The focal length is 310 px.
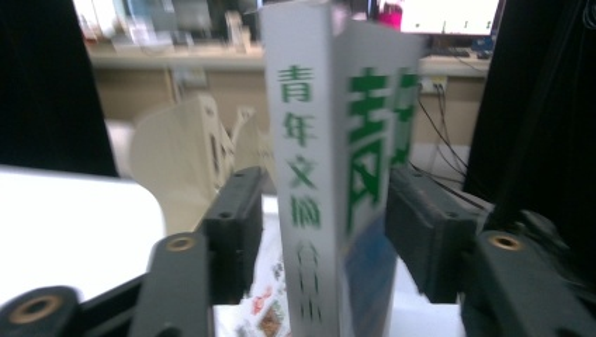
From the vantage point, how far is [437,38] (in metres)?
1.621

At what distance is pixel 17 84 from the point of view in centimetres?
127.1

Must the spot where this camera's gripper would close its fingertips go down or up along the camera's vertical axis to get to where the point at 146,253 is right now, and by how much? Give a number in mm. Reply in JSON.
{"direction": "down", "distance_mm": 96}

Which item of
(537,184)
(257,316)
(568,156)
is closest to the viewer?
(257,316)

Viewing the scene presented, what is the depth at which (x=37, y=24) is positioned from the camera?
1221 mm

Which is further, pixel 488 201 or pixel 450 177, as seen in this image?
pixel 450 177

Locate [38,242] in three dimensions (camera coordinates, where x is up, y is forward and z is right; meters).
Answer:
(-0.094, 0.387, -0.331)

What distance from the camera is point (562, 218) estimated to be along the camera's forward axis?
1.132 meters

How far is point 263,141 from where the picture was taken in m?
0.394

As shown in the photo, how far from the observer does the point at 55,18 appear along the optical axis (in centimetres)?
122.0

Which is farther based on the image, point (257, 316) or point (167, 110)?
point (167, 110)

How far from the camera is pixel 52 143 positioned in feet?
4.582

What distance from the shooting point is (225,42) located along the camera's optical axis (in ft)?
6.109

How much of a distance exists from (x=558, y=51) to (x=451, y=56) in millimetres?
514

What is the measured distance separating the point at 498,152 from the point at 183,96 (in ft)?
4.960

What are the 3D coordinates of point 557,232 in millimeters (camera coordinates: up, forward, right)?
(-247, 1180, 1009)

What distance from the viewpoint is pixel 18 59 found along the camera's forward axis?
122.2 cm

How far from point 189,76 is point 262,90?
0.387 meters

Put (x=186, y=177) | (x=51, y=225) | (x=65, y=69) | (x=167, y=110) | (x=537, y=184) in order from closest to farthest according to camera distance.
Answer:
1. (x=167, y=110)
2. (x=186, y=177)
3. (x=51, y=225)
4. (x=537, y=184)
5. (x=65, y=69)

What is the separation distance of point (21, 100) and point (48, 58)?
21.9cm

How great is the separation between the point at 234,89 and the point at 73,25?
693 millimetres

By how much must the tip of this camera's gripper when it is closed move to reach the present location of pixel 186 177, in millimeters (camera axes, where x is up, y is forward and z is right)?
(-4, 270, -149)

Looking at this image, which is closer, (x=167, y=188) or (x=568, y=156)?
(x=167, y=188)

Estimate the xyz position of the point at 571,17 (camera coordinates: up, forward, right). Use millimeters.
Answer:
(465, 933, 838)

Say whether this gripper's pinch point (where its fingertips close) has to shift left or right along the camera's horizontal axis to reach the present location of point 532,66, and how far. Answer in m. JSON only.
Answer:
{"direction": "right", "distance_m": 0.819}

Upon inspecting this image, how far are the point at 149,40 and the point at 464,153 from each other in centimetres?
185.9

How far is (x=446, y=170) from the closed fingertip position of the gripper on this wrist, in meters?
1.832
